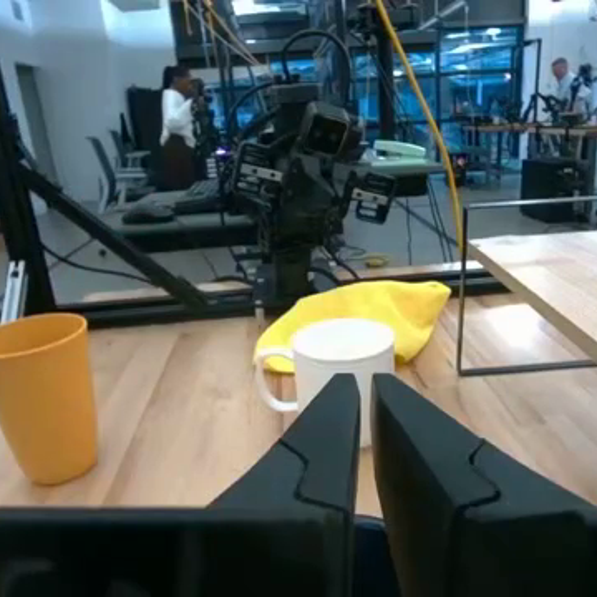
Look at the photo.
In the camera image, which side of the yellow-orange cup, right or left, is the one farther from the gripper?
Left
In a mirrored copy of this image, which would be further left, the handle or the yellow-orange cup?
The handle
